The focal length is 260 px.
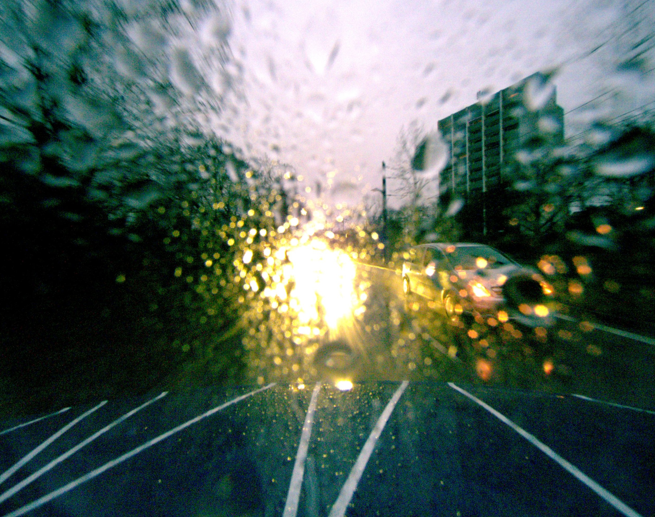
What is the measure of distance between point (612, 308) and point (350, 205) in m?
30.2

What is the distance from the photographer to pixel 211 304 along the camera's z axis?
7215 millimetres

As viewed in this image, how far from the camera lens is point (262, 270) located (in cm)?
1707

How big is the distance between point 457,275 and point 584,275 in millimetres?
11444

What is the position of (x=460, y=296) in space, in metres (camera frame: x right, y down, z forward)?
(2.82, 0.79, 5.59)

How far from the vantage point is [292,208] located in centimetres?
3473

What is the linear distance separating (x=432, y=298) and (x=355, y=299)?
2876 millimetres

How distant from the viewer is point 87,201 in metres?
8.11

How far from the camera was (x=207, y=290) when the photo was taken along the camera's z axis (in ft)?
28.9

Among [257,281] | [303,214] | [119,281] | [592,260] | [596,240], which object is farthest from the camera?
[303,214]

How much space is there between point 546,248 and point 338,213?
2816 cm

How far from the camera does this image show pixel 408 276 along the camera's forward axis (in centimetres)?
730

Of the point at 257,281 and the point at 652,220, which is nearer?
the point at 257,281

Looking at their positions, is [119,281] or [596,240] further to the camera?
[596,240]

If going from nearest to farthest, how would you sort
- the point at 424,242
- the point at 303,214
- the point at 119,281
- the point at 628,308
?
the point at 628,308 < the point at 119,281 < the point at 303,214 < the point at 424,242

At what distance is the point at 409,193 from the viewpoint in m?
15.9

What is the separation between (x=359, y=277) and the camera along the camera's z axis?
49.8 ft

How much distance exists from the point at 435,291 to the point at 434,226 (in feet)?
197

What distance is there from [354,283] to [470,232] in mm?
47099

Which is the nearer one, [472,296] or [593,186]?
[472,296]

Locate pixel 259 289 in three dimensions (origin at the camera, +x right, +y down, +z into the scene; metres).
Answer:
(-2.72, 1.25, 10.24)

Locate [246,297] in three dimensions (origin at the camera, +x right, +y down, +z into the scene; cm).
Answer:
(-275, 130, 856)

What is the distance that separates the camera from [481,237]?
44.5 meters
